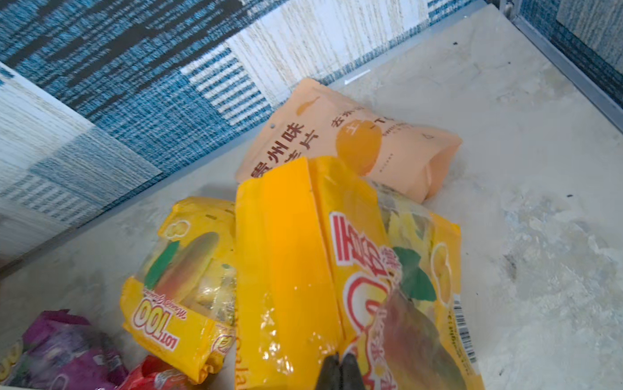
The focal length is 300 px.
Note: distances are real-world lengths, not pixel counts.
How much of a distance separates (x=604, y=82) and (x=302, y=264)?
41.5 centimetres

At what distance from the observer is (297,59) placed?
427mm

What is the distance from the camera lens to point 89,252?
499mm

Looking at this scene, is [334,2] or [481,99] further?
[334,2]

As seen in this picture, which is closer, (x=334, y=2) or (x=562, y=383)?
(x=562, y=383)

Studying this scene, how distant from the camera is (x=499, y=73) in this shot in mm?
331

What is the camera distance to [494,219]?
0.271 m

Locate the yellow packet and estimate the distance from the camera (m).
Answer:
(286, 274), 0.103 m

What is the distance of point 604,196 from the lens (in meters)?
0.240

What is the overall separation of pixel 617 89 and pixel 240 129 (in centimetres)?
48.4

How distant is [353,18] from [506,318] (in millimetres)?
370

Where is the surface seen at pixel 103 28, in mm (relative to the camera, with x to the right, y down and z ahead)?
(-224, -169, 355)

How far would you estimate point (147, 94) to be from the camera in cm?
42.1

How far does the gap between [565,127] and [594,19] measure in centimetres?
12.1

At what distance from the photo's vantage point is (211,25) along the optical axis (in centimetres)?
37.4

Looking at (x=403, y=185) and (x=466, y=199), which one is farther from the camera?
(x=466, y=199)

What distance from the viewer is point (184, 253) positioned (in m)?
0.334

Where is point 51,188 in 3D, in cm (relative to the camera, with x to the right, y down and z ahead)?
(-39.5, -0.8, 50.0)
